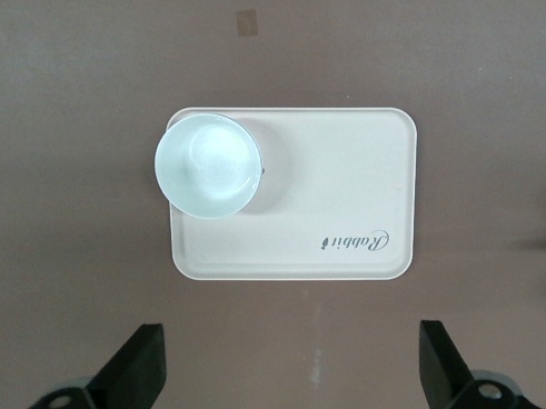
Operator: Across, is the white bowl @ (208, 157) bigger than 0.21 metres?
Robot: no
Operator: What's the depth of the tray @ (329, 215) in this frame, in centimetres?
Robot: ~55.3 centimetres
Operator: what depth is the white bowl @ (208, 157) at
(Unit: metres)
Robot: ~0.523 metres
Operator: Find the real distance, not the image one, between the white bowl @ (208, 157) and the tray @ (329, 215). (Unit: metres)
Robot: ~0.168 metres
